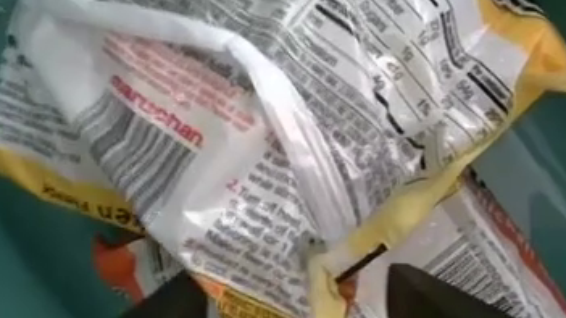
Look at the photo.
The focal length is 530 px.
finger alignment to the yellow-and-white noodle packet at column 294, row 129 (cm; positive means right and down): -0.5, -3.7
